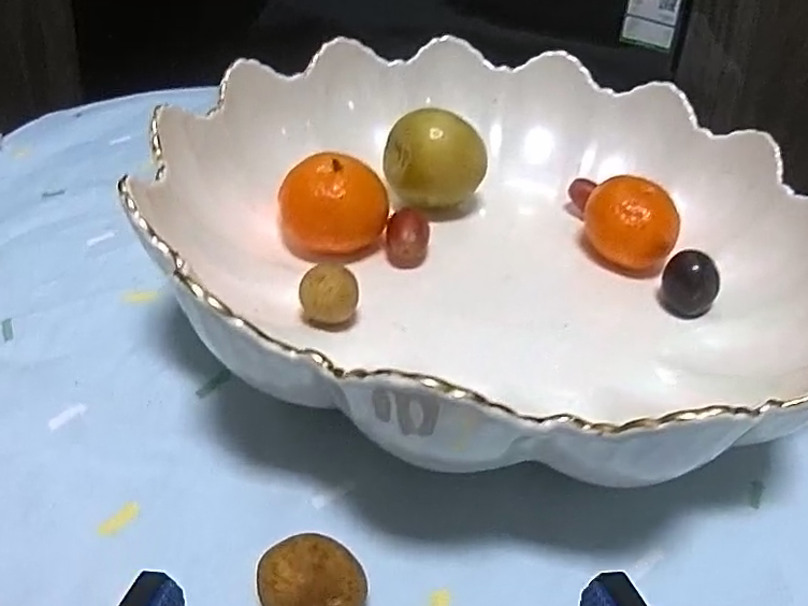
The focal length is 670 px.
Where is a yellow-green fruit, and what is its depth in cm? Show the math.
Position in the image: (434, 155)
Opposite edges: (387, 136), (481, 183)
Span in pixels = √((481 - 387)² + (183 - 136)²) = 105 px
Actual span ≈ 4.7 cm
Depth = focal length × actual span / span in pixels = 670 × 4.7 / 105 = 30.0 cm
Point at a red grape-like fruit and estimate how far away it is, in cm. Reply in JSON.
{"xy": [410, 232], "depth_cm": 26.3}
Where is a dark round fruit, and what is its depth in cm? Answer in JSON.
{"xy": [691, 276], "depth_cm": 24.8}
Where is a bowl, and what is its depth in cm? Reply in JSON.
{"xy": [511, 349], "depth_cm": 23.7}
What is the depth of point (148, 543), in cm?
17.9
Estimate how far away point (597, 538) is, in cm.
18.8
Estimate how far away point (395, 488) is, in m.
0.20
